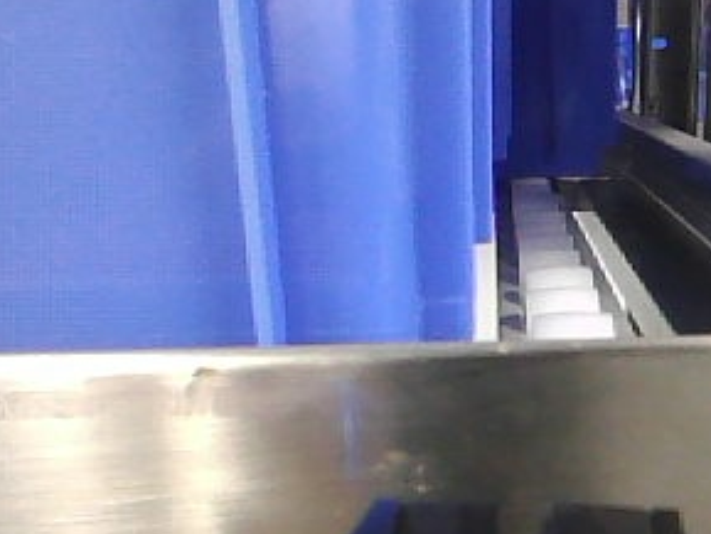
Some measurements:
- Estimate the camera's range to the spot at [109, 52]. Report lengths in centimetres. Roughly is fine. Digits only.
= 19
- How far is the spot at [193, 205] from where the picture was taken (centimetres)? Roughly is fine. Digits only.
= 20
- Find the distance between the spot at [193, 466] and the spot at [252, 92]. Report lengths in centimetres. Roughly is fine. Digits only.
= 6
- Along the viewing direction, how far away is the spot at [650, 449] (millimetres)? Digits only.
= 170
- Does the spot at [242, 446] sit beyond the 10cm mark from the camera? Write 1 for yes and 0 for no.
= 1
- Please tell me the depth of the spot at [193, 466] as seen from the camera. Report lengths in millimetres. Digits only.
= 182
